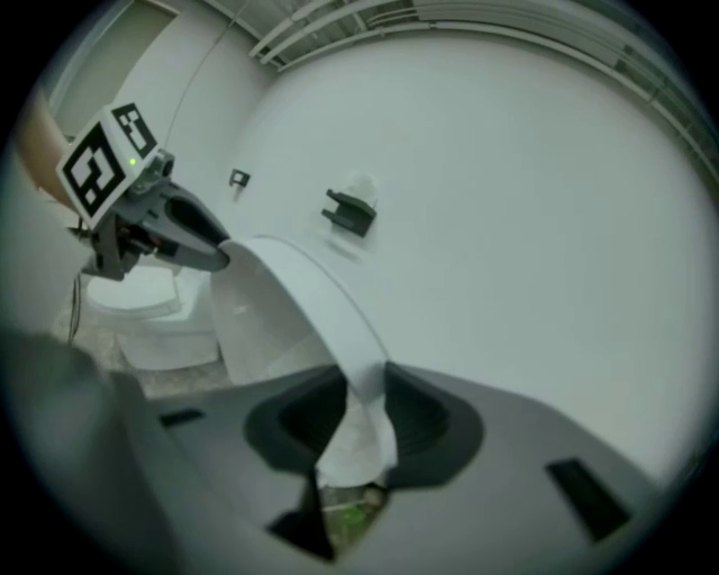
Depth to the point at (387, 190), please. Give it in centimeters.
~54.1 cm.

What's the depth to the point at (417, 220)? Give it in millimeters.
~496 mm.

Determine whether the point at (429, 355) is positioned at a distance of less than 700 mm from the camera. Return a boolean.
True

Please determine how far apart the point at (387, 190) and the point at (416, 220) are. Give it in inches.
~6.2 in.

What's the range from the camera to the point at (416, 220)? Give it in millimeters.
~496 mm.

